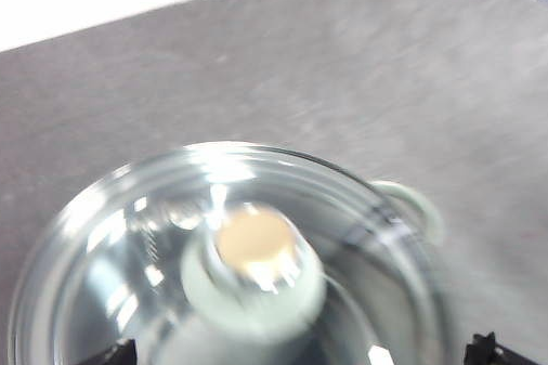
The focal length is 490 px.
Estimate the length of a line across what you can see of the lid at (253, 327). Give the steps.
Physical size: about 24.4 cm
Opposite edges: (9, 327), (454, 327)
Apparent size = 454 - 9 = 445 px
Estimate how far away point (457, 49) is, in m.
0.71
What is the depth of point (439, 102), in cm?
63.8
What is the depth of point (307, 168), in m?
0.35
